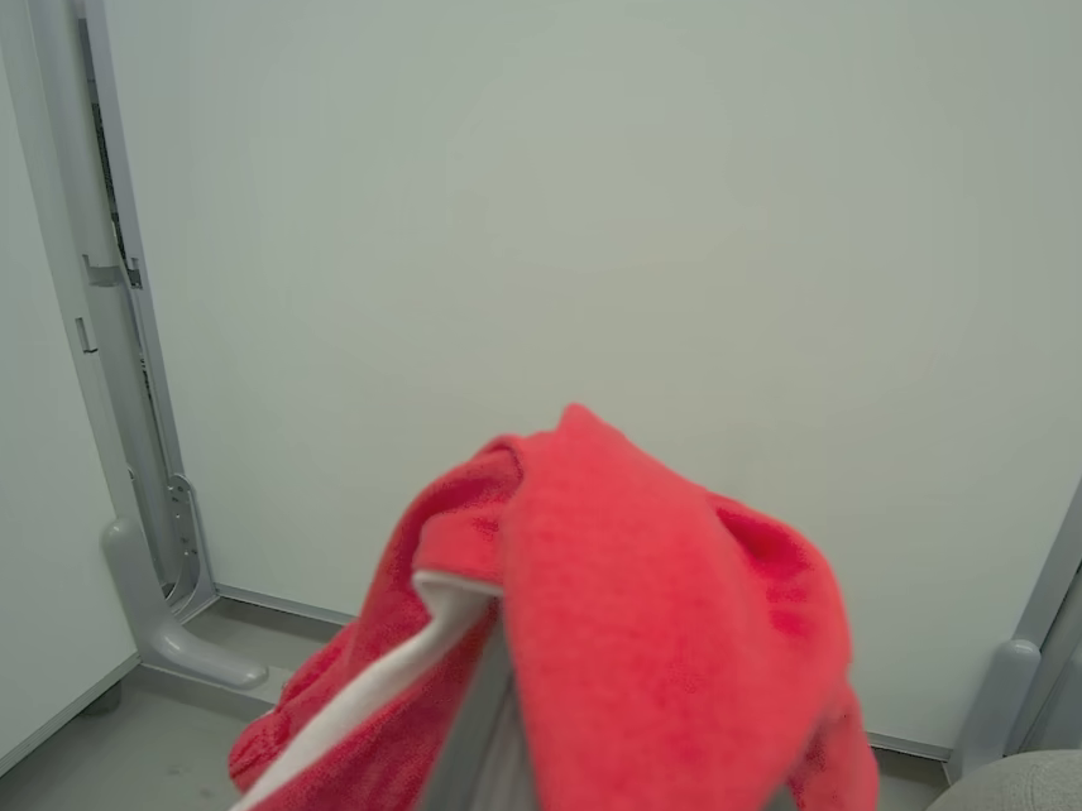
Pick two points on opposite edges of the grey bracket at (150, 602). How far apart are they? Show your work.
Real size ≈ 19.9 cm
Edges: (102, 547), (222, 684)
Size in pixels = √((222 - 102)² + (684 - 547)²) = 182 px
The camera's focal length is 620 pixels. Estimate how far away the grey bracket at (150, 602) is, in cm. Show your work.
Depth = focal length × real size / size in pixels = 620 × 19.9 / 182 = 67.8 cm
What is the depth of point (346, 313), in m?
0.644
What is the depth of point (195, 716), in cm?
73.5
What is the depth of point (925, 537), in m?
0.590
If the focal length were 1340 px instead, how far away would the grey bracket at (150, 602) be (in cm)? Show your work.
Depth = focal length × real size / size in pixels = 1340 × 19.9 / 182 = 146.5 cm
